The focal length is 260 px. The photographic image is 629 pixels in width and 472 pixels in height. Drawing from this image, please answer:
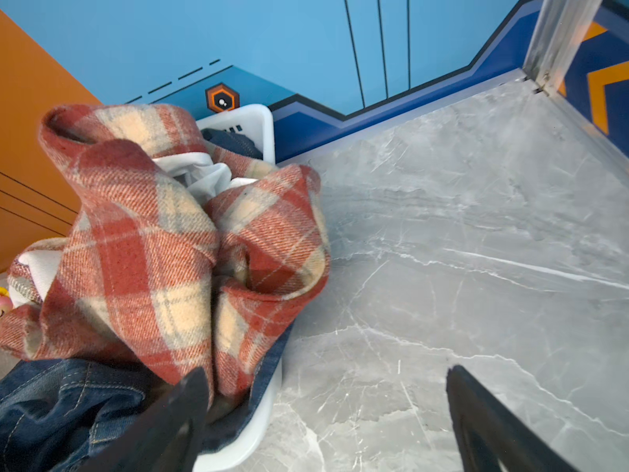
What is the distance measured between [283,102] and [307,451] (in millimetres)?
394

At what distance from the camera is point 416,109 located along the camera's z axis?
16.05 inches

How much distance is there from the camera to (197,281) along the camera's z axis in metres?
0.18

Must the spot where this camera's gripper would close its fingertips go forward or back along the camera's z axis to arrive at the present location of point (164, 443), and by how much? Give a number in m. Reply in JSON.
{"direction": "back", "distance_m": 0.022}

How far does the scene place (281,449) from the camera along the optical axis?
0.26m

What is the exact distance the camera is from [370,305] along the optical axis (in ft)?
0.96

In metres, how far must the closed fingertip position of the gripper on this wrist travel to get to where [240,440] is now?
0.12

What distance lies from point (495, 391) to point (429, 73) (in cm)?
38.6

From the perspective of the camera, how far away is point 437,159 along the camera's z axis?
0.34m

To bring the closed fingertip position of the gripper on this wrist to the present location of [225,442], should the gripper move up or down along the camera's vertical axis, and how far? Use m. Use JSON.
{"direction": "down", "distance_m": 0.077}

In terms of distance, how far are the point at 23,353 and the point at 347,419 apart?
264 mm

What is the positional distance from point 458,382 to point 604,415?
230mm

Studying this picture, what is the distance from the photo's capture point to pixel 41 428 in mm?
200

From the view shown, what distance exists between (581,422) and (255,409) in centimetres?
25.2

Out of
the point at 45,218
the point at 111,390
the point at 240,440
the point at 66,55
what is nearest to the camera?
the point at 240,440

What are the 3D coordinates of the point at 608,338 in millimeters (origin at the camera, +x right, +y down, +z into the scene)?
(252, 82, 217)

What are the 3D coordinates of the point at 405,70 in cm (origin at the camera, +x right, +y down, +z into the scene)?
(13.2, -22.4, 37.1)

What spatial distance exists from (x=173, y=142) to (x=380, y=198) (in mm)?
240

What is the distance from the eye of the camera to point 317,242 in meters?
0.18

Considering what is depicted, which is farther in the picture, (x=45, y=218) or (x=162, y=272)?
(x=45, y=218)

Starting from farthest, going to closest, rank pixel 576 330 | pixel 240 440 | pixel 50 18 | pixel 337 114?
1. pixel 337 114
2. pixel 50 18
3. pixel 576 330
4. pixel 240 440

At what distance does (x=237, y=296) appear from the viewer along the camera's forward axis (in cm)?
18.5

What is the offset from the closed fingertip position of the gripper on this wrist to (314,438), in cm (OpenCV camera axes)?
(-0.3, 13.3, 16.3)

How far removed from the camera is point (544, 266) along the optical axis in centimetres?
25.4

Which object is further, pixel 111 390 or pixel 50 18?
pixel 50 18

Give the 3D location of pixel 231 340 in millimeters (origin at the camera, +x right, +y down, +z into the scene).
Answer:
(-60, 71, 199)

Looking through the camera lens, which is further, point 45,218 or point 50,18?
point 45,218
